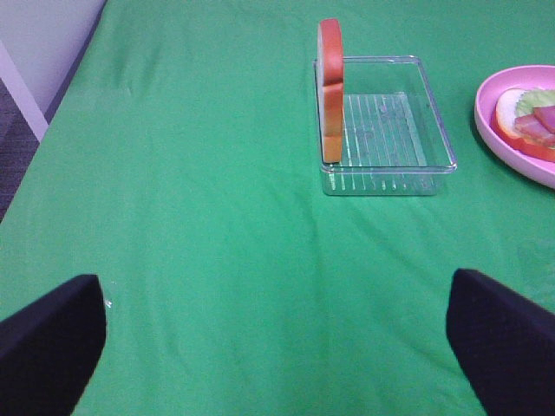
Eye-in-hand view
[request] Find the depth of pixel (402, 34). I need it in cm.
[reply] About 66.6 cm
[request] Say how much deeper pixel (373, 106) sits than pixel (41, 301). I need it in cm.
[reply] About 45.6 cm
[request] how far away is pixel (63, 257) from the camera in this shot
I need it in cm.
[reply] About 41.4 cm
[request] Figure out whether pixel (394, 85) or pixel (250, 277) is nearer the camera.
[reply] Pixel (250, 277)
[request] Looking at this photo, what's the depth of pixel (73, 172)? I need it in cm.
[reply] About 48.6 cm
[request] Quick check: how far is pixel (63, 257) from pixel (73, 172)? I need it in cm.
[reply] About 11.4 cm
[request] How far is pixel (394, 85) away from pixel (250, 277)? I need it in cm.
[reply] About 32.9 cm
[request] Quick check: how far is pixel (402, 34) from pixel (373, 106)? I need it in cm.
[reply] About 18.6 cm
